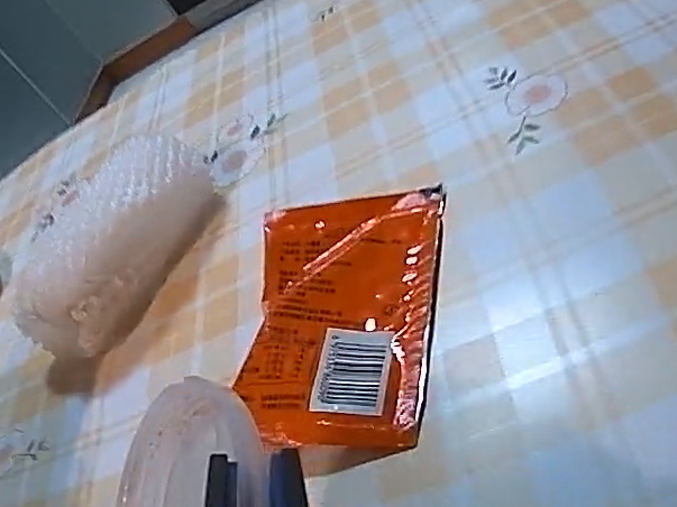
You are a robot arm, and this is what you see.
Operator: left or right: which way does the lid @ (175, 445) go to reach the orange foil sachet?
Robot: right
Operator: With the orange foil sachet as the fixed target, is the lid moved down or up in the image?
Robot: up
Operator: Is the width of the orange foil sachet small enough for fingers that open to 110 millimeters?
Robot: Yes.
